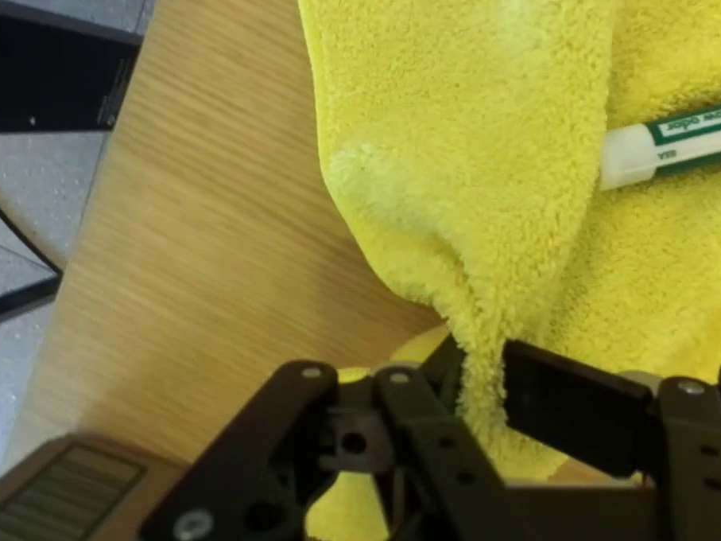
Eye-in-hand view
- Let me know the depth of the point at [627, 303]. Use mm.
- Close to 189 mm.
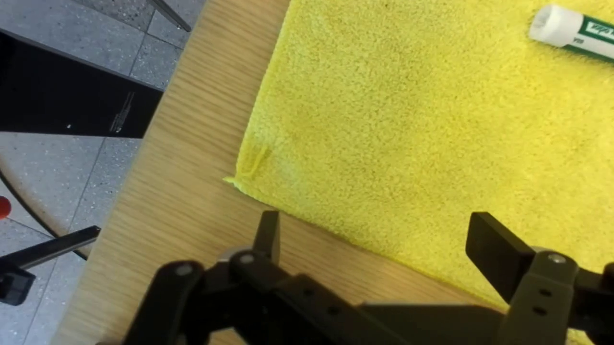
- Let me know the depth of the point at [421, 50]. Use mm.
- Close to 201 mm.
